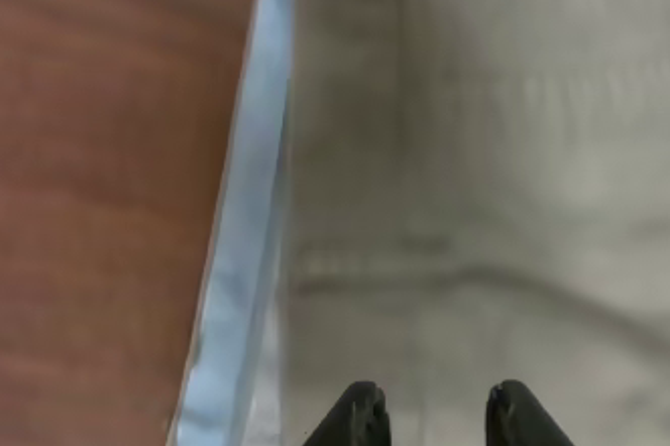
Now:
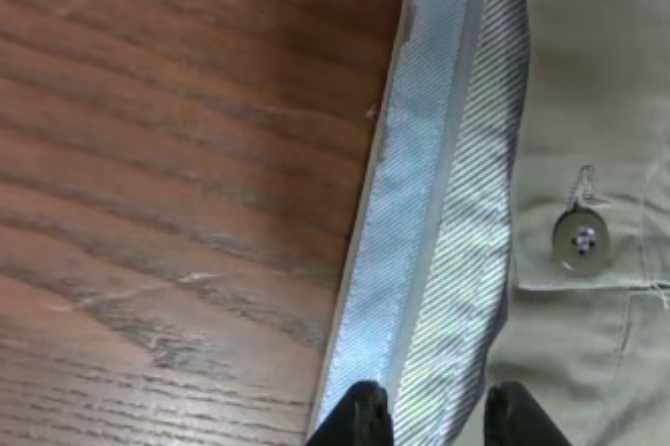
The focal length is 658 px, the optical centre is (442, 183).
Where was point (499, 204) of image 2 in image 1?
out of view
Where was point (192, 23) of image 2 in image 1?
[15, 395]
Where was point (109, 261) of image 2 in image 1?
out of view
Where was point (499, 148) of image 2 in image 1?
out of view
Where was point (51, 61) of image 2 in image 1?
out of view
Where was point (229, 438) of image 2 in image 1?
out of view
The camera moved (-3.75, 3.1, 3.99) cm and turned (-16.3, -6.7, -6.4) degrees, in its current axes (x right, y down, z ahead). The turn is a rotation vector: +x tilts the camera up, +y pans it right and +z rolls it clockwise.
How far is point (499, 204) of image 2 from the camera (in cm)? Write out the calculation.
In image 1: out of view, so can't triangulate
Depth by eye: about 17.2 cm
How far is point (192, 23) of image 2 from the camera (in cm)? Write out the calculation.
In image 1: (15, 395)
Lens distortion: small
Corrected for the turn = (15, 395) rotated by (16.3, 6.7, 6.4) degrees = (122, 155)
Disparity in y = 155 - 23 = 132 px
Pixels from centre = 155 - 183 = -28 px
Depth = (focal length * move down - pixels from centre * move ahead) / disparity = (658 * 3.1 - (-28) * 3.99) / 132 = (2039.8 - (-111.72)) / 132 = 2151.52 / 132 = 16.3 cm
